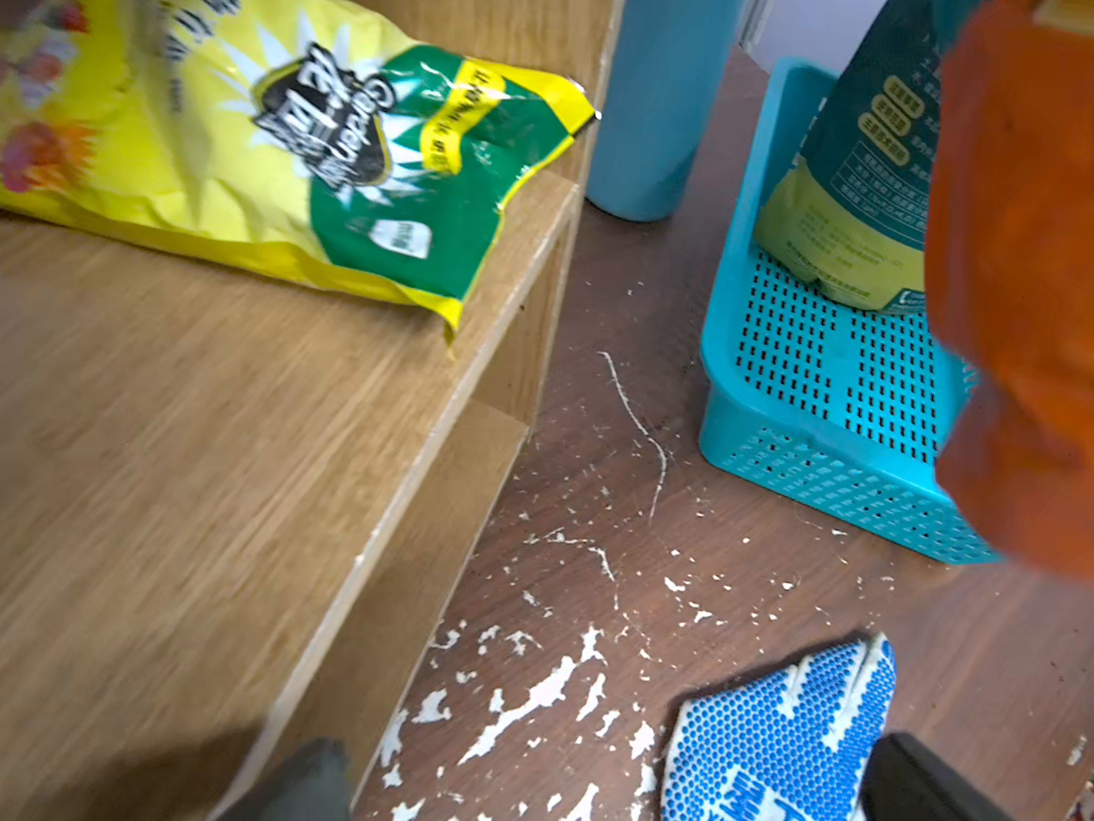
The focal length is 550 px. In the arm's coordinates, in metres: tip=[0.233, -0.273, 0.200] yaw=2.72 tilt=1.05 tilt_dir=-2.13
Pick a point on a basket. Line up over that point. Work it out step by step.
Basket: at (837, 386)
Where the gripper would land: (502, 801)
Gap right in the image ≈ 0.230 m
Gap up in the image ≈ 0.259 m
Image right, in the arm's axes = (cos(yaw), sin(yaw)) = (cos(2.72), sin(2.72)) = (-0.912, 0.409)
Image up, in the arm's axes = (-sin(yaw), cos(yaw)) = (-0.409, -0.912)
Move = gap right · image right + gap up · image up = 0.230 · (-0.912, 0.409) + 0.259 · (-0.409, -0.912) = (-0.316, -0.142) m
New position = tip + move = (0.233, -0.273) + (-0.316, -0.142) = (-0.083, -0.415) m
Distance to move = √((-0.316)² + (-0.142)²) = 0.346 m
Lined up already (within 0.02 m)? 0.346 ≥ 0.02, so no
